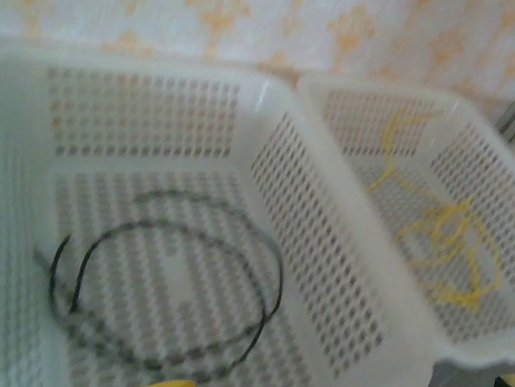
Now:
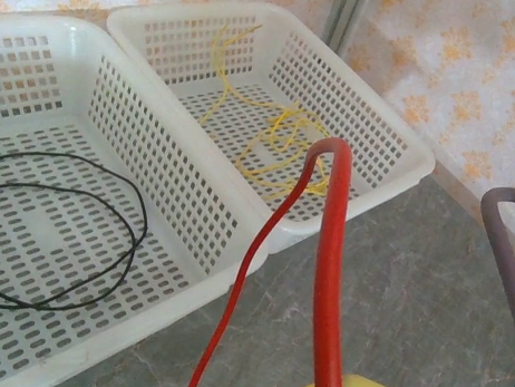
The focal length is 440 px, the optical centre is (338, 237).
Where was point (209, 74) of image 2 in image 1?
[372, 150]
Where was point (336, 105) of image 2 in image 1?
[504, 210]
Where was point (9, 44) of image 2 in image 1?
[205, 87]
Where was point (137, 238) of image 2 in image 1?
[268, 311]
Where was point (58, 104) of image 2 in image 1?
[227, 151]
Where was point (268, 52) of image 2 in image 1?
[436, 140]
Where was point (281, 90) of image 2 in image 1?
[441, 180]
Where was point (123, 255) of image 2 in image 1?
[249, 328]
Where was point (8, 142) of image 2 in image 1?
[172, 177]
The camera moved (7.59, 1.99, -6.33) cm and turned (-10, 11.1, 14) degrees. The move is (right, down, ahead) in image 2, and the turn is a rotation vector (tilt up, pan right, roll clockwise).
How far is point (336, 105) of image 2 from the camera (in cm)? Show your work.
Same point in image 1: (504, 210)
Lens distortion: small
With the camera's turn undone = (504, 210) rotated by (10, -11.1, -14) degrees = (396, 106)
Parallax in x = 396 - 336 = 60 px
Pixels from centre = 396 - 338 = 58 px
Depth = (focal length × move right - pixels from centre × move ahead) / parallax = (440 × 7.59 - 58 × (-6.33)) / 60 = (3339.6 - (-367.14)) / 60 = 3706.74 / 60 = 61.8 cm
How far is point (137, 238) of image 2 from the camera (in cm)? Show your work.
Same point in image 1: (268, 311)
Lens distortion: small
With the camera's turn undone = (268, 311) rotated by (10, -11.1, -14) degrees = (191, 261)
Parallax in x = 191 - 137 = 54 px
Pixels from centre = 191 - 338 = -147 px
Depth = (focal length × move right - pixels from centre × move ahead) / parallax = (440 × 7.59 - (-147) × (-6.33)) / 54 = (3339.6 - 930.51) / 54 = 2409.09 / 54 = 44.6 cm
